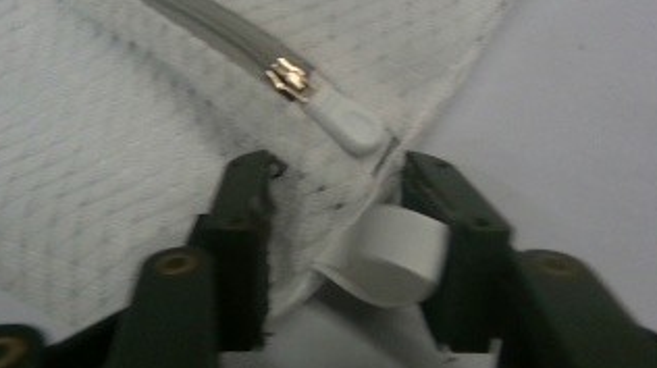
**Question:** the white loop tag broader than 0.8 cm
**Answer:** Yes

**Question:** Please estimate how far the brass slider seen at column 290, row 77 lies from the white loop tag seen at column 391, row 254.
**Answer:** About 4.5 cm

**Question:** Looking at this photo, is the brass slider or the white loop tag farther from where the picture was taken?
**Answer:** The brass slider

